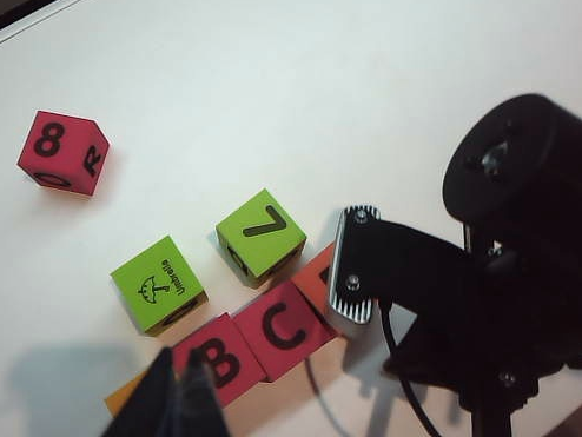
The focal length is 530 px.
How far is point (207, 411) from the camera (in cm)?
8.0
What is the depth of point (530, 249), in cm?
21.6
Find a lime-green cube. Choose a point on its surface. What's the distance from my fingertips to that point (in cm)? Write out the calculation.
Where the fingertips would meet: pixel (178, 370), depth: about 9.5 cm
Lime-green cube: pixel (158, 284), depth: about 39.2 cm
Forward = object depth - fingertip depth = 39.2 - 9.5 = 29.7 cm
Right of the fingertips: about -4.4 cm
Down from the fingertips: about 5.7 cm
Straight-line distance = sqrt(forward^2 + right^2 + down^2) = sqrt(29.7^2 + (-4.4)^2 + 5.7^2) = 30.6 cm
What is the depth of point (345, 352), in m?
0.414
